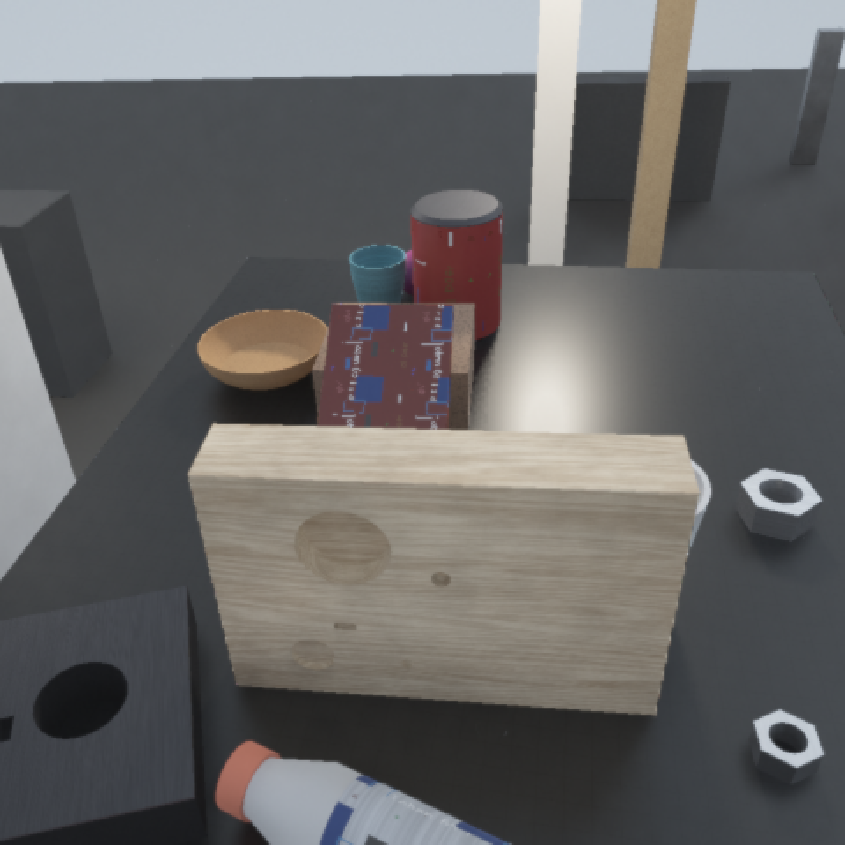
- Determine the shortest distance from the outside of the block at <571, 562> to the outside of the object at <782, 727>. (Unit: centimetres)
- Roughly 4.2 cm.
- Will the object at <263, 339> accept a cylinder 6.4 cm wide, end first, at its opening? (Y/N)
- Y.
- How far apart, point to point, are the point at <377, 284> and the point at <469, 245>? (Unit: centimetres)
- Roughly 9.9 cm.
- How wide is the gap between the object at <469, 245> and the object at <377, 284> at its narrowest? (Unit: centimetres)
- Roughly 1.2 cm.
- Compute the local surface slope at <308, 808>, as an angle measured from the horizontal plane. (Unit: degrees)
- Roughly 22 deg.
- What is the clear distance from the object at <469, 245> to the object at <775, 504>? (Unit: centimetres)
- Roughly 26.0 cm.
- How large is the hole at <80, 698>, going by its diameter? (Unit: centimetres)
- Roughly 4.4 cm.
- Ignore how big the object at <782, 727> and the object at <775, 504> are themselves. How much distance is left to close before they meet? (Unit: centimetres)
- Roughly 13.8 cm.
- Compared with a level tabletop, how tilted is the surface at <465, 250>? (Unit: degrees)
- Roughly 90 deg.
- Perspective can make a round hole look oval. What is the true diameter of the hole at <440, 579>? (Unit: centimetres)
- Roughly 0.9 cm.
